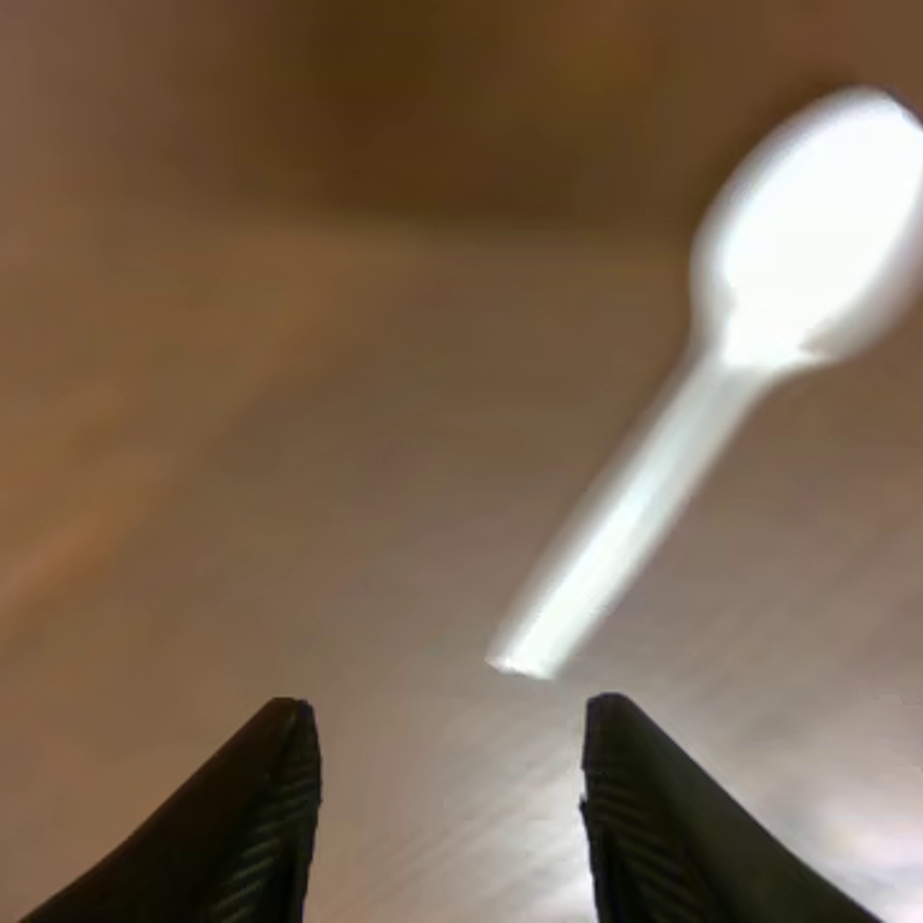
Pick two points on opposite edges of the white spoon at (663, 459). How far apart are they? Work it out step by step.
Actual size ≈ 17.6 cm
Edges: (513, 670), (908, 117)
Size in the image = √((908 - 513)² + (670 - 117)²) = 680 px
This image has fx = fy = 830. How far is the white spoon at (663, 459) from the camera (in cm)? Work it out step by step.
Distance from the camera = focal length · actual size / size in the image = 830 · 17.6 / 680 = 21.5 cm
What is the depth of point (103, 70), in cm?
24.2
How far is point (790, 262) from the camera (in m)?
0.212
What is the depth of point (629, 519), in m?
0.226
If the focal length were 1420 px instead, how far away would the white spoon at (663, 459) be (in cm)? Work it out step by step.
Distance from the camera = focal length · actual size / size in the image = 1420 · 17.6 / 680 = 36.8 cm
